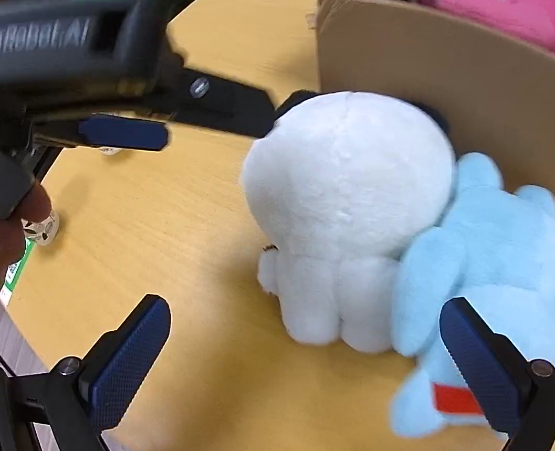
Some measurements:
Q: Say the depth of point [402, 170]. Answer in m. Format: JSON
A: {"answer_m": 0.190}
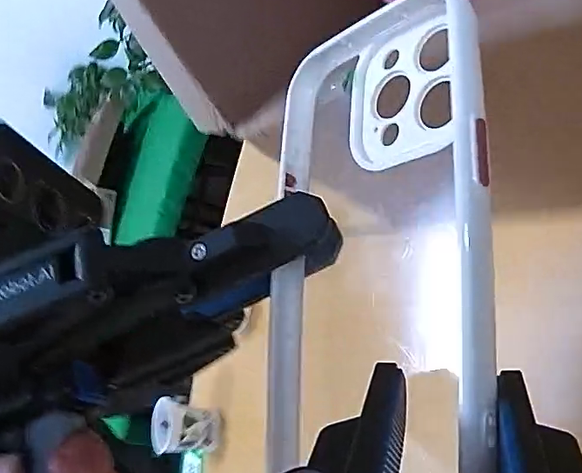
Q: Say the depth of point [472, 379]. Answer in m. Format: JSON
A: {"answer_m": 0.107}
